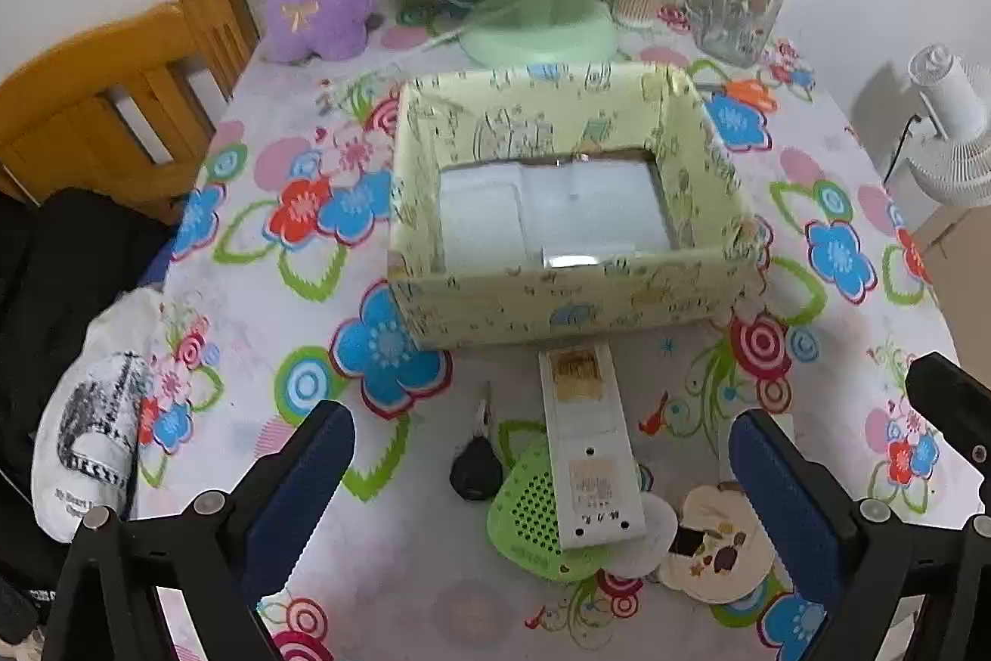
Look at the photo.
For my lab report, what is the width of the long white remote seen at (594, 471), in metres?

approx. 0.043 metres

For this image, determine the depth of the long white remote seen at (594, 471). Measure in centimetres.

approx. 22.6 centimetres

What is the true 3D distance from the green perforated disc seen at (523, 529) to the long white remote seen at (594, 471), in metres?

approx. 0.053 metres

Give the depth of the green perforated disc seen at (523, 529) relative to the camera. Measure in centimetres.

approx. 22.8 centimetres

